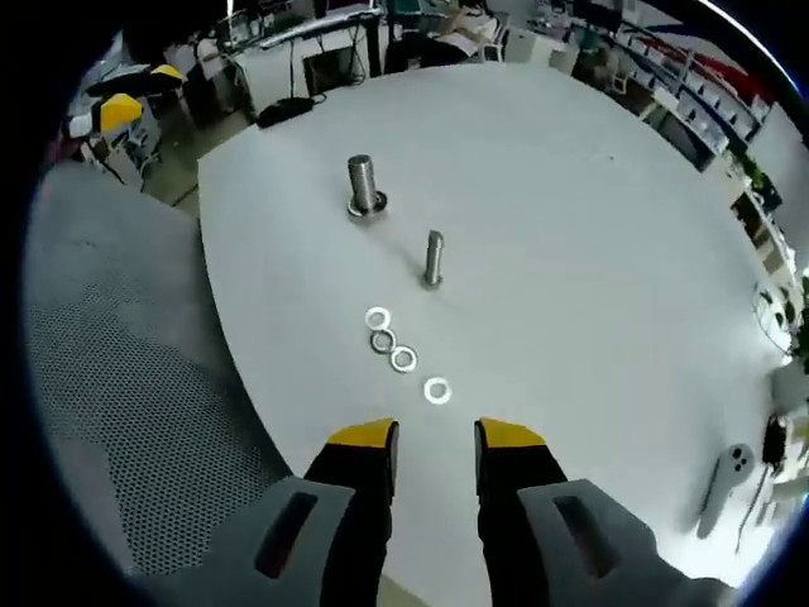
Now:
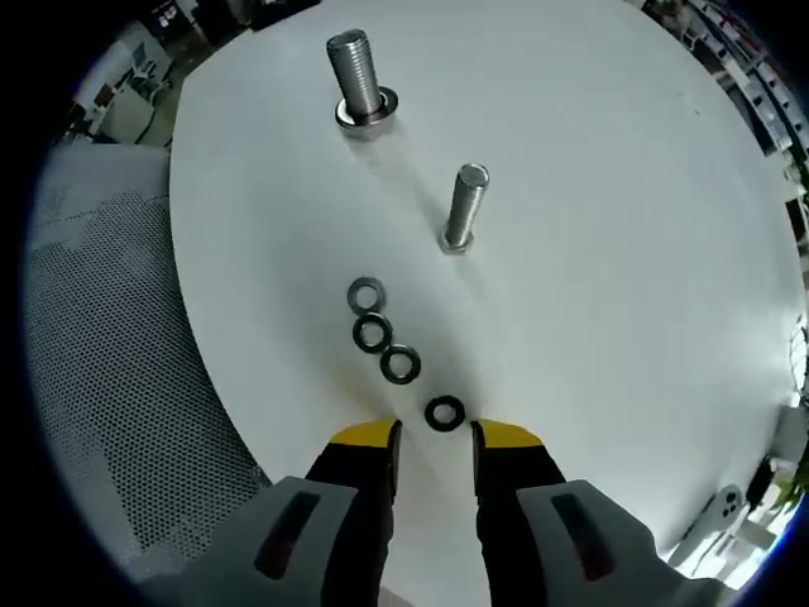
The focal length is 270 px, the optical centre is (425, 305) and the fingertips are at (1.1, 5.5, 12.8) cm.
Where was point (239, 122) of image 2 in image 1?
[268, 206]
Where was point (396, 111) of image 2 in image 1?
[386, 206]
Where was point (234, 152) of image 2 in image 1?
[268, 228]
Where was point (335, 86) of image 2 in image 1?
[348, 190]
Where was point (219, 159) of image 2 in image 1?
[254, 232]
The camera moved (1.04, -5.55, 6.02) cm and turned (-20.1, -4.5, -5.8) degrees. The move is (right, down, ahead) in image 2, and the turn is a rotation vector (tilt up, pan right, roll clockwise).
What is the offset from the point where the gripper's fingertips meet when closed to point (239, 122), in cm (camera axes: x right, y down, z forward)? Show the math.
Same point in image 1: (268, 206)
Lens distortion: too large to triangulate
Estimated depth ~ 13.7 cm
Right of the camera ~ -14.9 cm
Down from the camera ~ -14.7 cm
Offset = (right, down, depth) - fingertips = (-14.9, -14.7, 13.7) - (1.1, 5.5, 12.8) = (-16.0, -20.2, 0.9) cm
Between the fingers? no
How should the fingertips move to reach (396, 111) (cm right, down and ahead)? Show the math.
Same point in image 1: (386, 206)
Lens distortion: too large to triangulate
Estimated depth ~ 13.4 cm
Right of the camera ~ -1.8 cm
Down from the camera ~ -12.0 cm
Offset = (right, down, depth) - fingertips = (-1.8, -12.0, 13.4) - (1.1, 5.5, 12.8) = (-2.9, -17.5, 0.6) cm
Between the fingers? no
